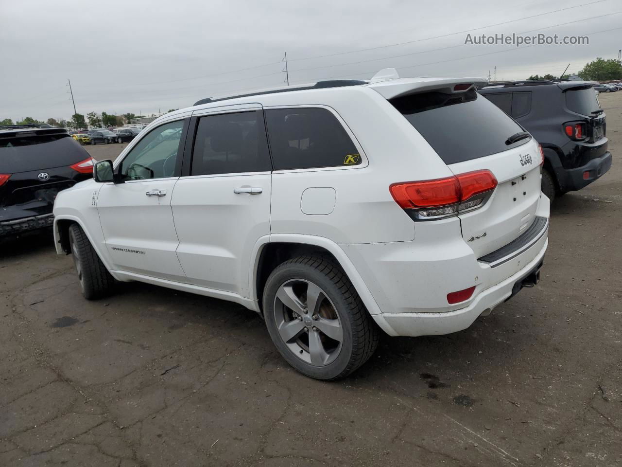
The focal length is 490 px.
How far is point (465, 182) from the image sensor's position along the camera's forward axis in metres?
2.61

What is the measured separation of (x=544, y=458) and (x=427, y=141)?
1.70m

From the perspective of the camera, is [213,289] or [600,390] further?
[213,289]

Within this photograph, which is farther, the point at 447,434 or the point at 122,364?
the point at 122,364

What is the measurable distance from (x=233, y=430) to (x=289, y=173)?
5.06ft

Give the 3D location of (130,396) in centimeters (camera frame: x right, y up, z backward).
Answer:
(-118, -107, -324)

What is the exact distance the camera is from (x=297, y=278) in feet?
10.1

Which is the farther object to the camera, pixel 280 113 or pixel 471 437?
pixel 280 113

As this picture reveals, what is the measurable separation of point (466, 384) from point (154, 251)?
259 cm

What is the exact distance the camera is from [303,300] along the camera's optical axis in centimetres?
319

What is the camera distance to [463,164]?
2707 millimetres

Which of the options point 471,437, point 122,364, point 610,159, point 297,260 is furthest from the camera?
point 610,159

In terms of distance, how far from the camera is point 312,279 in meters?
2.99

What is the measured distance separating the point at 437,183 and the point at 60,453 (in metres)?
2.53

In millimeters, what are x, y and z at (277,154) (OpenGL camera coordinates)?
(-219, 508, -3199)

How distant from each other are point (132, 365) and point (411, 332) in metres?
2.12

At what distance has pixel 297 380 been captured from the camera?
328cm

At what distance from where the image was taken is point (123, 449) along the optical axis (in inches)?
107

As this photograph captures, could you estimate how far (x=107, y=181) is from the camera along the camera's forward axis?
4.25 meters

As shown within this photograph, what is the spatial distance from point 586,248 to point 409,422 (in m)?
3.69

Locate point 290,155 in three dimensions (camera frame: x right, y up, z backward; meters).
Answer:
(-0.13, 0.49, -3.13)

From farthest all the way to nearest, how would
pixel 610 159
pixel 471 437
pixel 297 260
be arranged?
pixel 610 159
pixel 297 260
pixel 471 437

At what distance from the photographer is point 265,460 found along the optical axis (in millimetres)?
2549
